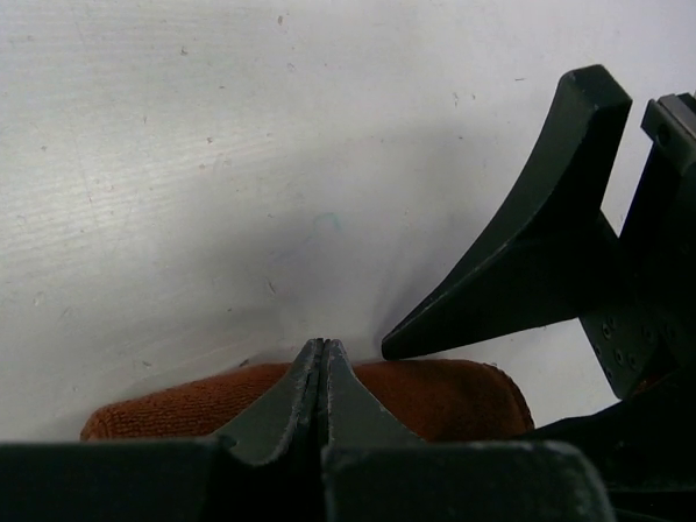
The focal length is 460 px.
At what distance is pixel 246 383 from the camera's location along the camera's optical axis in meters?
0.145

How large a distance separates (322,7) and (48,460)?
0.665ft

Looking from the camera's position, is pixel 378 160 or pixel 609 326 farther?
pixel 378 160

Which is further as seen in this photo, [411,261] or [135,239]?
[411,261]

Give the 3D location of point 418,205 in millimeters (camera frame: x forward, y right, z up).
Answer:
(217, 34, 26)

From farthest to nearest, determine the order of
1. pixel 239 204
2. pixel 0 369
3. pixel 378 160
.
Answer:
1. pixel 378 160
2. pixel 239 204
3. pixel 0 369

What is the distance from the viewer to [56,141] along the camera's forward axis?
134 millimetres

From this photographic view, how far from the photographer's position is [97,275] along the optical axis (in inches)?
5.42

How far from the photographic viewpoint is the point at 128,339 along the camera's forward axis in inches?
5.54

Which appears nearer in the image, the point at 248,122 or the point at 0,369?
the point at 0,369

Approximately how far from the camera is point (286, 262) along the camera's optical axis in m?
0.175

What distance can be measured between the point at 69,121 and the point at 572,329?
11.25 inches

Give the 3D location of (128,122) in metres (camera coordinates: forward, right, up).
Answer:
(0.146, -0.071, 0.044)

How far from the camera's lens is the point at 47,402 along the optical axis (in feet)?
0.418

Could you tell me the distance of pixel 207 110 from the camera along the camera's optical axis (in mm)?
162

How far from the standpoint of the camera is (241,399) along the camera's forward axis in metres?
0.140

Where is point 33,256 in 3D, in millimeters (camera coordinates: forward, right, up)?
(129, -90, 1)

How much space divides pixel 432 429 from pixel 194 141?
13.0 centimetres

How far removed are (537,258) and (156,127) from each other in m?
0.133

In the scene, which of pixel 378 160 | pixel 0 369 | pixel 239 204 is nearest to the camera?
pixel 0 369

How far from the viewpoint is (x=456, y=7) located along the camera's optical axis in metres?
0.244

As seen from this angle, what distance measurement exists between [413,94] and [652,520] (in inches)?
7.40

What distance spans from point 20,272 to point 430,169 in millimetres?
170
